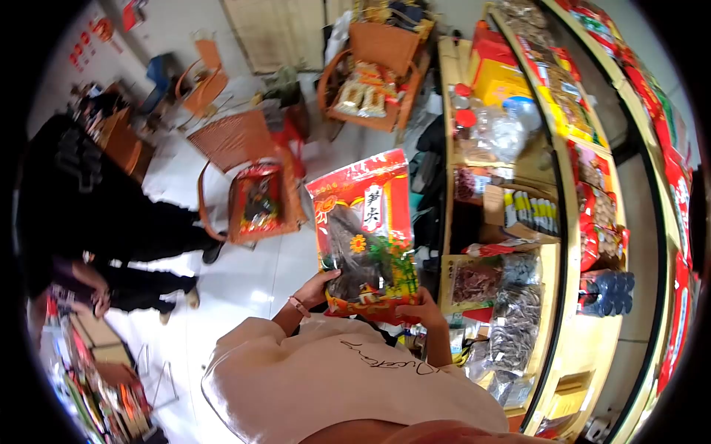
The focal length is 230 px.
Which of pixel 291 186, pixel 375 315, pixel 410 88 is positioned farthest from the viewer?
pixel 410 88

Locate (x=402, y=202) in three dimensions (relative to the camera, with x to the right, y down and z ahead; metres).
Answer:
(0.082, -0.040, 0.442)

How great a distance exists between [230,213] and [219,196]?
571 millimetres

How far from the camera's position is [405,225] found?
427 millimetres

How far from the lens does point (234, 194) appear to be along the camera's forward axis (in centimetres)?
111.1

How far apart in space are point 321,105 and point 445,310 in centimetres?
130.2

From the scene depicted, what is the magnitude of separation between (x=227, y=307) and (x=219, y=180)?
3.236 feet

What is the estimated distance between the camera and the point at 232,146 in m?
0.924

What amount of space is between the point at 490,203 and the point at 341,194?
0.505 meters

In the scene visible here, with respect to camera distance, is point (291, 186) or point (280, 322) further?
point (291, 186)

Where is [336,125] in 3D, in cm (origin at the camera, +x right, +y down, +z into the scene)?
(-19.6, -76.8, 167.7)

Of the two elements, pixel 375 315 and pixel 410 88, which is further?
pixel 410 88

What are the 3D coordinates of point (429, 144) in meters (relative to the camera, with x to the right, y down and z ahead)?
(0.520, -0.597, 1.603)

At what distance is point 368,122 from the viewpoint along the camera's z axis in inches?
53.52

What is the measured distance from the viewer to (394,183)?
0.464 meters

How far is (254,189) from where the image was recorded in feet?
3.521

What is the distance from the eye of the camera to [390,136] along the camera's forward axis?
171.4 centimetres

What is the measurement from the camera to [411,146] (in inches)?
63.74

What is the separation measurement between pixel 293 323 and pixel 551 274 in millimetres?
1164

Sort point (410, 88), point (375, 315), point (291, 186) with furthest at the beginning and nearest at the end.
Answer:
point (410, 88), point (291, 186), point (375, 315)

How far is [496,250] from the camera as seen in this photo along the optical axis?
2.347ft

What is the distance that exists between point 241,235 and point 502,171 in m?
1.323

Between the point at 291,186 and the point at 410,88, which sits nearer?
the point at 291,186
